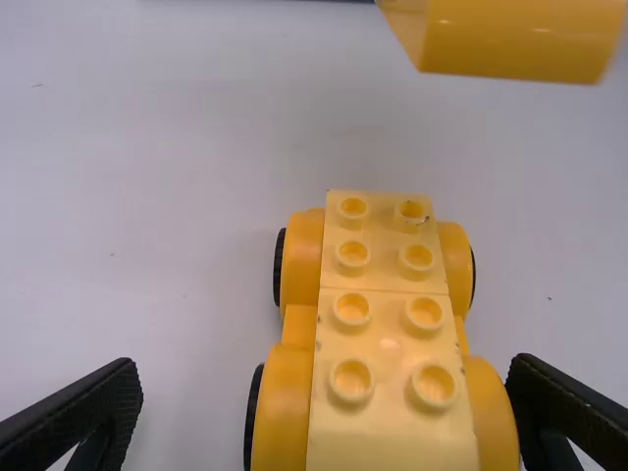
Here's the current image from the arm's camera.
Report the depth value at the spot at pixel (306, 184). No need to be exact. Around 7 inches.
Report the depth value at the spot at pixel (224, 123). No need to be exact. Around 8 inches.
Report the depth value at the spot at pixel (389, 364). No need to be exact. Around 3 inches.
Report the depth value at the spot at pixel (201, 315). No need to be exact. Around 5 inches.
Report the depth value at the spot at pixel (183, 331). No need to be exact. Around 5 inches.
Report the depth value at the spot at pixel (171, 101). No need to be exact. Around 9 inches.
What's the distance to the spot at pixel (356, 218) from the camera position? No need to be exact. Around 4 inches.
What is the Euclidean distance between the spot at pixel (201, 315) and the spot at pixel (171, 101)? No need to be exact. Around 6 inches.
